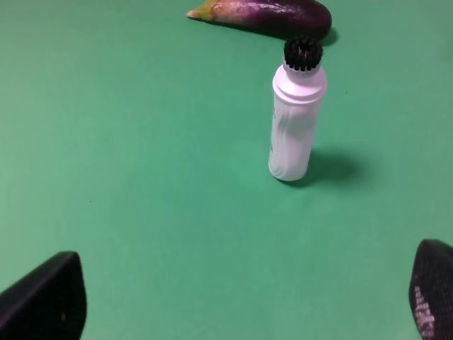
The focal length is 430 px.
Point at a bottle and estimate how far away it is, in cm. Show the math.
Location: (299, 84)
Opposite edges: (273, 103), (317, 114)
Apparent size = √((317 − 273)² + (114 − 103)²) = 45 px
Physical size ≈ 3.4 cm
Distance from the camera = focal length × physical size ÷ apparent size = 430 × 3.4 ÷ 45 = 32.5 cm
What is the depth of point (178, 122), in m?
0.45
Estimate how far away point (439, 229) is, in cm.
37.3
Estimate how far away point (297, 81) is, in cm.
30.4
